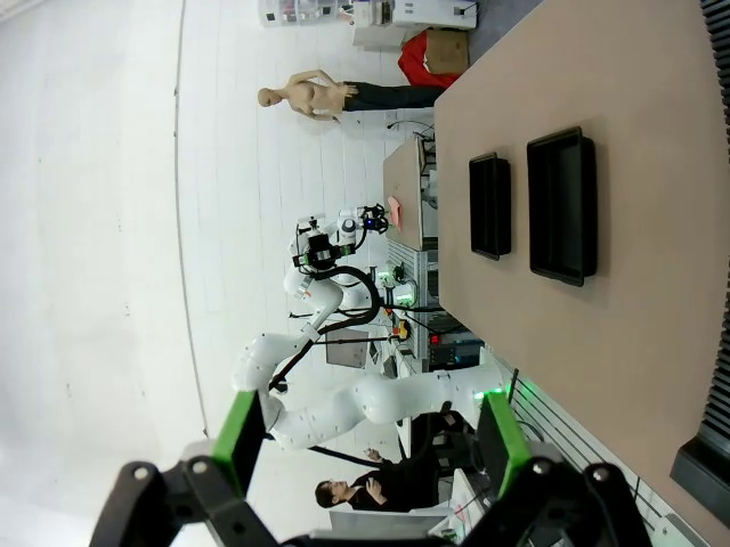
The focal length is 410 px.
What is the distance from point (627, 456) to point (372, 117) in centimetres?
360.5

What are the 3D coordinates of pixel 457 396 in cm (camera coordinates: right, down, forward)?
(23.2, 29.7, 103.7)

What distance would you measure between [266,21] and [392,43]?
1.133m

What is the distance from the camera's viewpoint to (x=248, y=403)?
0.423 ft

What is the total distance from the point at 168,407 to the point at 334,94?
3148 mm

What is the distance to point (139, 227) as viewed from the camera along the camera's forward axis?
3162 mm

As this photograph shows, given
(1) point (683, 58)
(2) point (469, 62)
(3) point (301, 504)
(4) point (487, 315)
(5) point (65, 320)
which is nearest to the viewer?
(1) point (683, 58)

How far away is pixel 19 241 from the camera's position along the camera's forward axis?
113.09 inches

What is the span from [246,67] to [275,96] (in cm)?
56.5

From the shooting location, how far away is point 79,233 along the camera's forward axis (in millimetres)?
3021

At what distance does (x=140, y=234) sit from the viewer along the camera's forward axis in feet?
10.407

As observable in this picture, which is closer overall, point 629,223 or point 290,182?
point 629,223

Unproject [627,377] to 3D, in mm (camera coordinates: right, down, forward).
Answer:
(287, 105, 387)

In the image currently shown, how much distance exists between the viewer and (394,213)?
2.621 metres

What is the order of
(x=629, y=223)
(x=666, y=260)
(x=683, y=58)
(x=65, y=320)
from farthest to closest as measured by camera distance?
(x=65, y=320)
(x=629, y=223)
(x=666, y=260)
(x=683, y=58)

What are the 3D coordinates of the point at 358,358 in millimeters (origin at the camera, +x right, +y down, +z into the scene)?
(-88, 608, 3281)

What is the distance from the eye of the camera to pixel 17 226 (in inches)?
112.05

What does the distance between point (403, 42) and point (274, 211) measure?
1884 mm

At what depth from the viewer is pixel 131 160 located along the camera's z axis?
3.057 meters

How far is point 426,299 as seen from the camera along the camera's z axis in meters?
2.123

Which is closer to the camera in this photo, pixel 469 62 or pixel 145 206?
pixel 469 62

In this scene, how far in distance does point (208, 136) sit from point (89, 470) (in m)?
3.571

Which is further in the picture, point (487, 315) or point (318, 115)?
point (318, 115)
